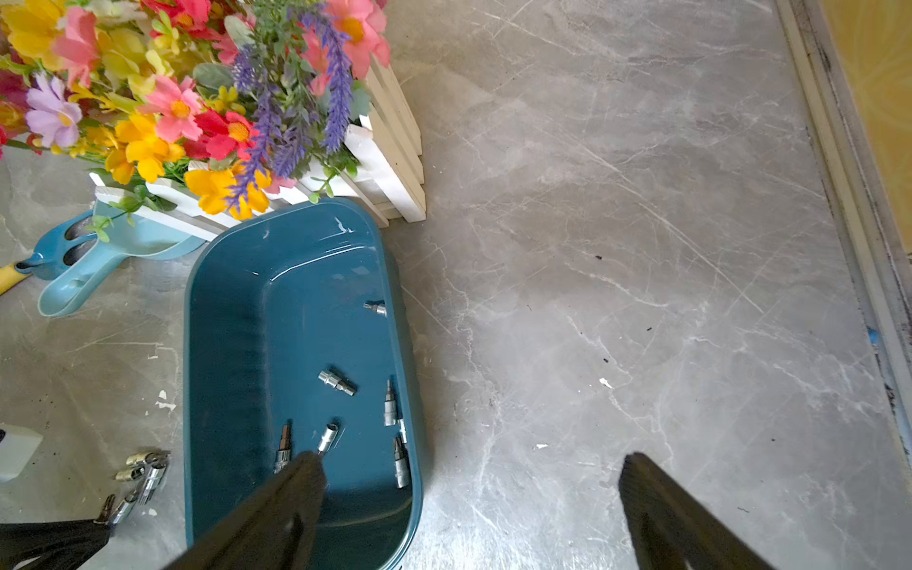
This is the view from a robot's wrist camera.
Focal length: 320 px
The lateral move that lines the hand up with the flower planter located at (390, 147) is 2 inches to the left.
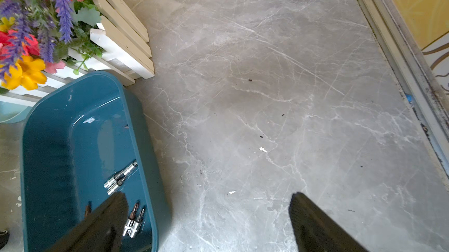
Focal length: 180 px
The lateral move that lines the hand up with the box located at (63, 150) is 9 inches to the left.
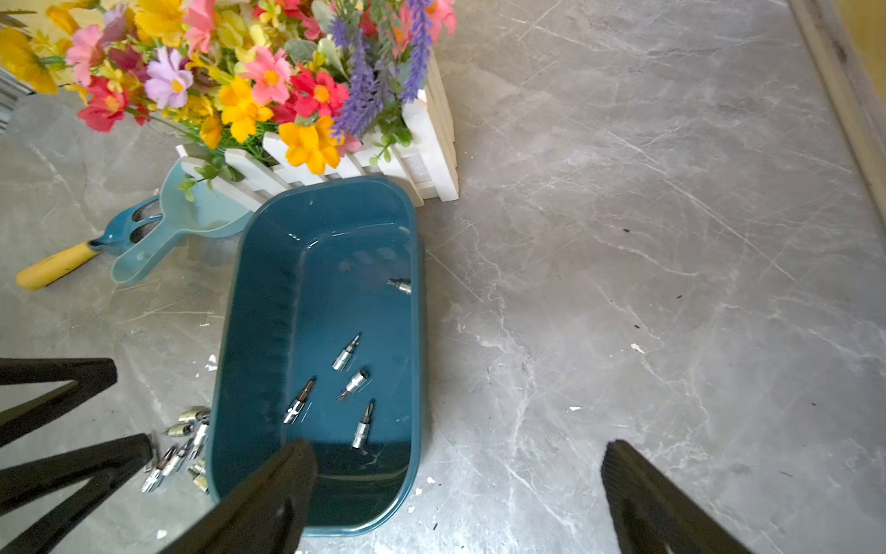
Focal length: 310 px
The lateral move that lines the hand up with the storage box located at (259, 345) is 7 inches to the left.
